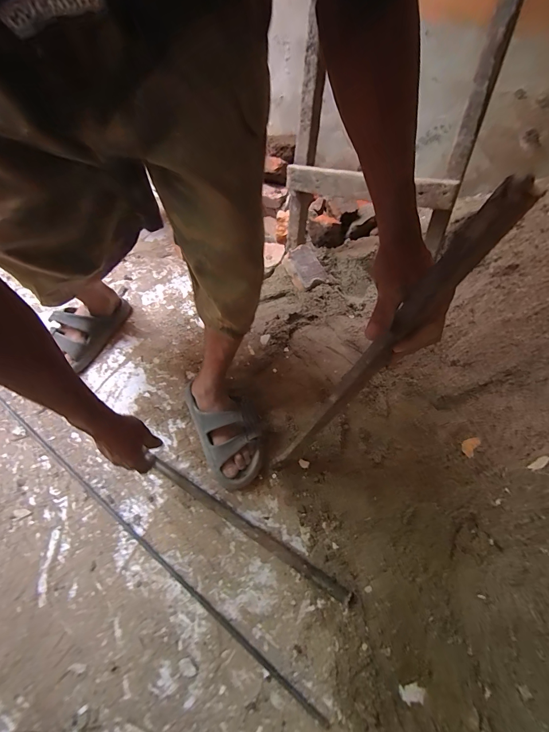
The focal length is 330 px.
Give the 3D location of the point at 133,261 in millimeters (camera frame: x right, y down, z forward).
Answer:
(-466, -345, 1082)

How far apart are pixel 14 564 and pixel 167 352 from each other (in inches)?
20.18

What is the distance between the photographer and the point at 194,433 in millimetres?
734

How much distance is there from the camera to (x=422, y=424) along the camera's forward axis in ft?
2.226

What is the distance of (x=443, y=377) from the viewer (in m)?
0.650

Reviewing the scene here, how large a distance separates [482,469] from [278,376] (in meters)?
0.463

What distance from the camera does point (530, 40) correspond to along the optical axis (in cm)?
88.3

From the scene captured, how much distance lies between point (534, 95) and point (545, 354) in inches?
34.79

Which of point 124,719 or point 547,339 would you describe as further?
point 547,339

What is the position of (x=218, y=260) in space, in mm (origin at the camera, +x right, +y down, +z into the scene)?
(-76, -143, 446)

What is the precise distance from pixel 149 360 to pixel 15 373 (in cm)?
49.5

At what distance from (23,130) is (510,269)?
784 mm

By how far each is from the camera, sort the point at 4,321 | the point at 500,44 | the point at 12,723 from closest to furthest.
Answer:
1. the point at 4,321
2. the point at 12,723
3. the point at 500,44

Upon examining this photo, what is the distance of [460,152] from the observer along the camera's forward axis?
708mm

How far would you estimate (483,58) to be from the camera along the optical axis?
0.619 meters

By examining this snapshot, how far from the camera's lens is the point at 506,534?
21.09 inches

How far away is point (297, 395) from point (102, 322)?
542mm

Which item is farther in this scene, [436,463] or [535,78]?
[535,78]

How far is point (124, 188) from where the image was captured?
0.563 meters

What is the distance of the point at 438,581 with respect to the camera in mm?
560

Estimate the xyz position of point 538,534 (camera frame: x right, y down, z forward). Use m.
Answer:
(0.409, 0.260, 0.507)

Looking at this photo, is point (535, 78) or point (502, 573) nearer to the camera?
point (502, 573)

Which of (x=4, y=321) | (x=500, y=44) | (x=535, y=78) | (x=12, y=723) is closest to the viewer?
(x=4, y=321)
